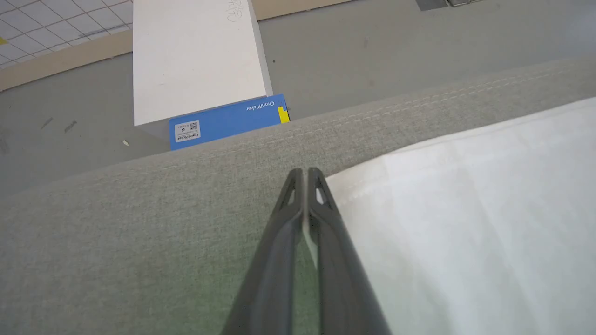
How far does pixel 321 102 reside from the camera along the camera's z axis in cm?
53.3

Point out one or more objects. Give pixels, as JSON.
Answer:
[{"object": "garment", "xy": [465, 209]}]

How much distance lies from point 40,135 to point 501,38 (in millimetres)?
1202

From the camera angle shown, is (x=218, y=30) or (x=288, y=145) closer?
(x=288, y=145)

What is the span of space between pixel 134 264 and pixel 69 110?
71.1 centimetres

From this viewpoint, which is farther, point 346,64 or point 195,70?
point 346,64

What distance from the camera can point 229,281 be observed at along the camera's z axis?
11.2 centimetres

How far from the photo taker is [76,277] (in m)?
0.12

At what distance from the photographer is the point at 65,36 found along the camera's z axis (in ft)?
1.73

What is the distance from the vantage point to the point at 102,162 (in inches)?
21.01

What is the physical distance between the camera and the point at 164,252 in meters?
0.12

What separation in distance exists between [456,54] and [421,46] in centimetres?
8.5

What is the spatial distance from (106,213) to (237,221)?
3.20 inches

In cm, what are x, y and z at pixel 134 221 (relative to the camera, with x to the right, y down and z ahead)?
(-9.1, 3.5, 12.8)

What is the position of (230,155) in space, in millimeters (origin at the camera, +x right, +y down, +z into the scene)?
(-41, -2, 144)

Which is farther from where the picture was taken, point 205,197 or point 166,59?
point 166,59

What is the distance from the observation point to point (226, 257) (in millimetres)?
116

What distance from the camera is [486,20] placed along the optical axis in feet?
1.80
